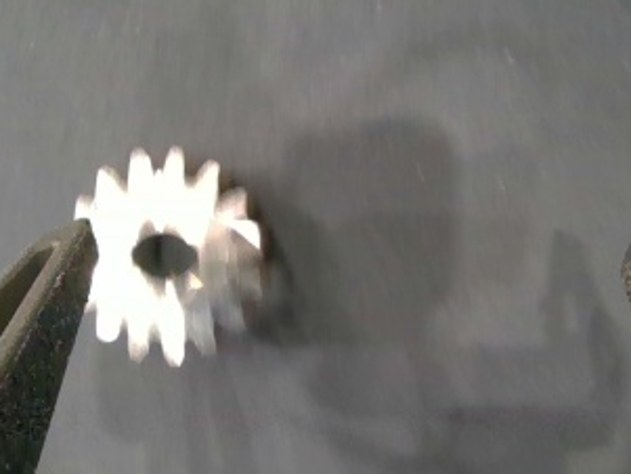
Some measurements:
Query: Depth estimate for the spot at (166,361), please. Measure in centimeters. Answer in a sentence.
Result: Looking through the camera, the spot at (166,361) is about 17.3 cm away.
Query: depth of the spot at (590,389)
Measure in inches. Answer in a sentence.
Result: From the viewpoint of this photo, the spot at (590,389) is 6.9 in away.
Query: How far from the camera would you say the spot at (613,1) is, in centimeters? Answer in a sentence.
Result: The camera is separated from the spot at (613,1) by 16.5 cm.
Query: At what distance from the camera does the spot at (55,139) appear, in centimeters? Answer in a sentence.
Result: From where the picture was taken, the spot at (55,139) is about 16.6 cm away.
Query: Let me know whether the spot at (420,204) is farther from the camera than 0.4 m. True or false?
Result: False.
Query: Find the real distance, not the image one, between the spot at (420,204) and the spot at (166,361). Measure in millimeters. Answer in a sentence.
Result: The actual distance between the spot at (420,204) and the spot at (166,361) is close to 76 mm.
